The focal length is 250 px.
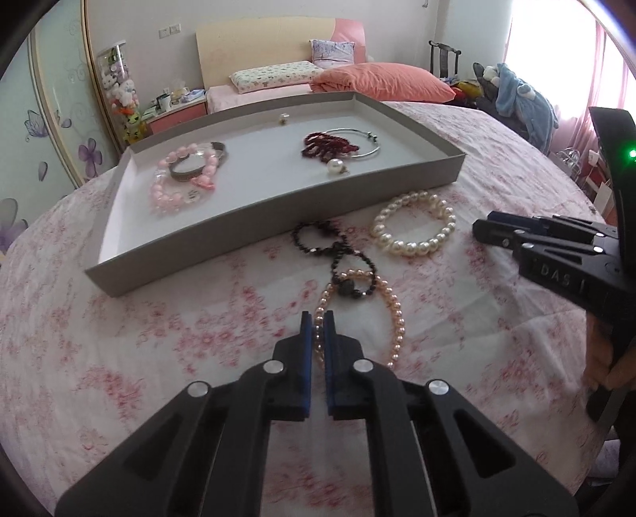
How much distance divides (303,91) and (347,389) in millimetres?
1656

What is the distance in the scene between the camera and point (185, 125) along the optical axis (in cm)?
24.1

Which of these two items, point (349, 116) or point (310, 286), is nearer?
point (310, 286)

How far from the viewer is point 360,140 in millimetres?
256

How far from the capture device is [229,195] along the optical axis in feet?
0.639

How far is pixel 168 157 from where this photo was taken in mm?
209

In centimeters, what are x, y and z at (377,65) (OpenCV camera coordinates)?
(33.4, -106.2, 99.8)

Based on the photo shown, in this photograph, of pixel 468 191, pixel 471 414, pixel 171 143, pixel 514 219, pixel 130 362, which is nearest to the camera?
pixel 471 414

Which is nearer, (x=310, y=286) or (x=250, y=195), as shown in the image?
(x=310, y=286)

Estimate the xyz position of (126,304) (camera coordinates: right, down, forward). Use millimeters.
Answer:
(-135, 32, 133)

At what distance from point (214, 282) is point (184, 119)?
6.065 feet

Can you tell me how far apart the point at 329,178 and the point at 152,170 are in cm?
21.5

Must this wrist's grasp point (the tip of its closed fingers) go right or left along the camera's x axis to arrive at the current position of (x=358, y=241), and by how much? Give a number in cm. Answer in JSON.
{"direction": "right", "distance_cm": 2.9}

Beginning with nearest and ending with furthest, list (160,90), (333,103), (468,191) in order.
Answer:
1. (468,191)
2. (333,103)
3. (160,90)

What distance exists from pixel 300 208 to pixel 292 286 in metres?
0.050

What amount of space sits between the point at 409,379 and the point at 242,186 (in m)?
0.194

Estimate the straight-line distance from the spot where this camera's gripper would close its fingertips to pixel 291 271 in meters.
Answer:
0.038

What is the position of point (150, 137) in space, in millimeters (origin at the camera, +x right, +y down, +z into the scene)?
(-211, -154, 227)

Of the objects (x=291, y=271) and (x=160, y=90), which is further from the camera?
(x=160, y=90)

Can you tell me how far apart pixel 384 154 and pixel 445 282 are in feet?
0.516

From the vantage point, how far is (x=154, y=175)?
0.223 metres

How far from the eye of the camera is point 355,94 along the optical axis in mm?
302

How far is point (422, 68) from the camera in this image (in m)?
2.112

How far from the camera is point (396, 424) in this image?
46mm

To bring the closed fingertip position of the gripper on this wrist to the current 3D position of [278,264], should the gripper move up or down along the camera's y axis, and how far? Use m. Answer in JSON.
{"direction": "up", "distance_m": 0.032}

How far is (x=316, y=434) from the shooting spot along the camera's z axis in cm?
9.5

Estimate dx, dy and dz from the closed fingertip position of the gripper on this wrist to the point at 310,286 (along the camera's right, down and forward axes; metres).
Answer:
(-0.004, -0.019, 0.015)
